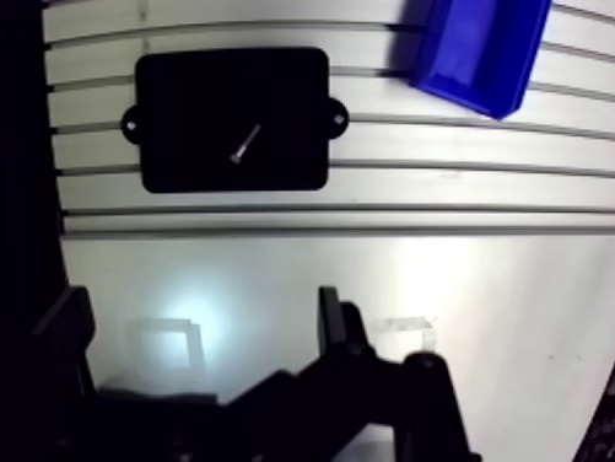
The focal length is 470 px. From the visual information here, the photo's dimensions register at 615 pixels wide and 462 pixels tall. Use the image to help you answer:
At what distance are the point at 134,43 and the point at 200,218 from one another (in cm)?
21.0

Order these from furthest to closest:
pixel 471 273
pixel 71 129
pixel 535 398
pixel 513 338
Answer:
pixel 535 398, pixel 513 338, pixel 471 273, pixel 71 129

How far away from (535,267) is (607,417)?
2.106 m

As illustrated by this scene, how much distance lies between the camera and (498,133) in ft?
1.652

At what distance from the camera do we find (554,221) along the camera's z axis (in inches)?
21.49

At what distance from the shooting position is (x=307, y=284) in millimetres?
543

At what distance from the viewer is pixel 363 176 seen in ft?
1.688

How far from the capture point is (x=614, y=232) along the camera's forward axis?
0.547 meters

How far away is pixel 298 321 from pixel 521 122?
356 millimetres

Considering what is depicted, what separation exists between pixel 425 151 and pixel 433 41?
13.2 centimetres

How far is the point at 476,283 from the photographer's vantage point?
1.817 ft

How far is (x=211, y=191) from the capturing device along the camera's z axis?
495mm

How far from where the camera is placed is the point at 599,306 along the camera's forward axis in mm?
581

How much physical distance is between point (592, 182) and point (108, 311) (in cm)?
63.8

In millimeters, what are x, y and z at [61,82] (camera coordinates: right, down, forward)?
(-273, -169, 458)

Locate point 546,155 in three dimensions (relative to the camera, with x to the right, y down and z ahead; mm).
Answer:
(291, -93, 514)

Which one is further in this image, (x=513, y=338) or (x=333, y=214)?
(x=513, y=338)

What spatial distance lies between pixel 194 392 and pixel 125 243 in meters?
0.222

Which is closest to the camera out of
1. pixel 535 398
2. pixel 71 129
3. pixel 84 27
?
pixel 84 27

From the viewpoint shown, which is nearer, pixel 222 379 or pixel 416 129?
pixel 416 129

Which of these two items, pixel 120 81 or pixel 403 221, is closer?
pixel 120 81

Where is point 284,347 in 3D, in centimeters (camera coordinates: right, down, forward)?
(-2.8, 14.3, 56.9)

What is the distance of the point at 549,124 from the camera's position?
0.502 metres
